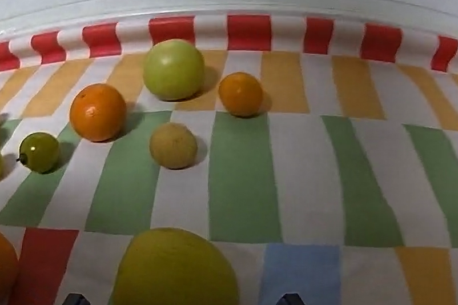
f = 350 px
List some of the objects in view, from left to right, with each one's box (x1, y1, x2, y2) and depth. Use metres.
- small green tomato: [18, 132, 59, 174], 0.217 m
- orange fruit: [69, 83, 126, 142], 0.224 m
- light green apple: [143, 39, 205, 101], 0.247 m
- small brown potato: [150, 122, 198, 170], 0.205 m
- orange fruit: [218, 72, 264, 118], 0.230 m

